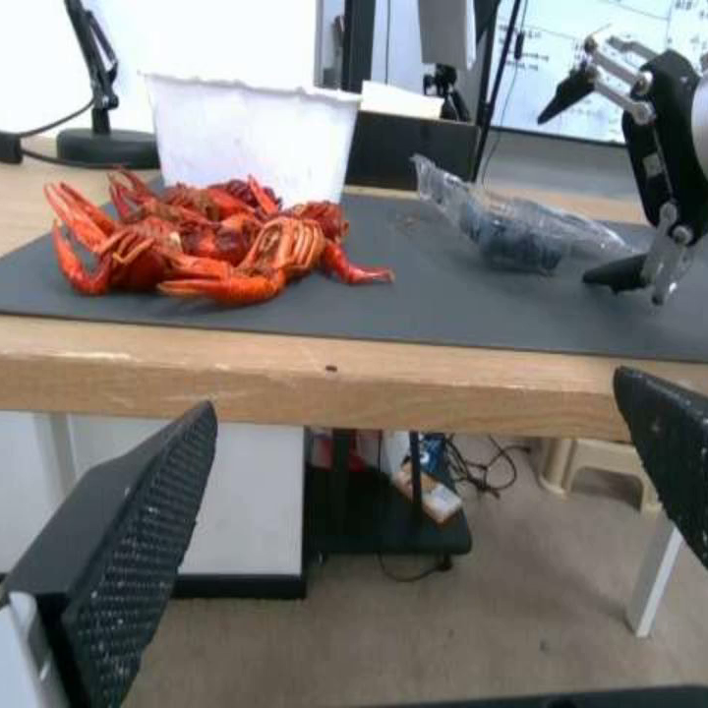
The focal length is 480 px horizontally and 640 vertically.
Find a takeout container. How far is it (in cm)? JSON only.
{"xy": [223, 131], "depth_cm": 42.4}
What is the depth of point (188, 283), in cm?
24.8
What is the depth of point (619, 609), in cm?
119.6
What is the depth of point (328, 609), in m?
1.117
